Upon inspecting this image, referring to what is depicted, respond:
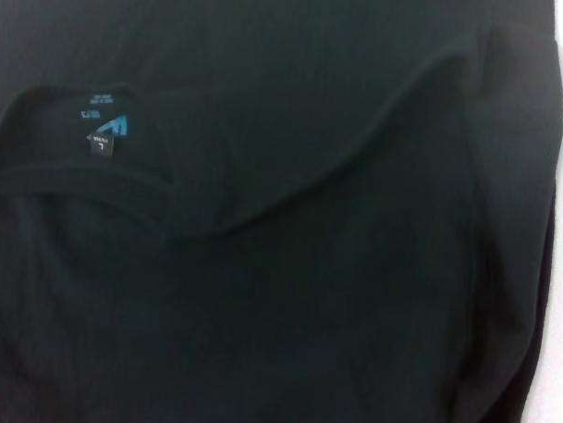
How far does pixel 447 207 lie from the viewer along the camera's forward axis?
9.88 inches

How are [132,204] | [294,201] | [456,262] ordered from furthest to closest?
[132,204] > [294,201] > [456,262]

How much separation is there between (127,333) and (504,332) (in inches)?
7.17

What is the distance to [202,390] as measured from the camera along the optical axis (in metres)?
0.260

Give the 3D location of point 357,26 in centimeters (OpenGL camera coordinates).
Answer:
(4.2, 10.1, -30.8)

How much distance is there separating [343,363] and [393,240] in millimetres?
59

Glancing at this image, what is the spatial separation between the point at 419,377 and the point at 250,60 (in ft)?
0.669

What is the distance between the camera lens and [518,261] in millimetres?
225

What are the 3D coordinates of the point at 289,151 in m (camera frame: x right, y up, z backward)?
(0.004, 0.032, -0.295)

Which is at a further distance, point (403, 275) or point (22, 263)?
point (22, 263)

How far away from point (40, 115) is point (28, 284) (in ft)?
0.431

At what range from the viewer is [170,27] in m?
0.379

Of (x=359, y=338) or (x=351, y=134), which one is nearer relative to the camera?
(x=359, y=338)

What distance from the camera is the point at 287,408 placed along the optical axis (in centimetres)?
24.1

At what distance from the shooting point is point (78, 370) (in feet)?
0.971

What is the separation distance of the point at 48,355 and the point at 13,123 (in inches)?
7.55

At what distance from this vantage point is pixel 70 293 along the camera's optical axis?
0.319 metres

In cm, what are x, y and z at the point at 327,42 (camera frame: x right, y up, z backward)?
(2.6, 9.5, -31.3)

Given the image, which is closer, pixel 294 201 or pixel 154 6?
pixel 294 201

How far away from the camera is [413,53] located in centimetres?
28.5

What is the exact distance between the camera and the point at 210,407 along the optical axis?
0.255 m

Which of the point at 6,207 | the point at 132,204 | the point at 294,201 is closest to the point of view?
the point at 294,201

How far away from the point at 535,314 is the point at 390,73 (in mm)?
137
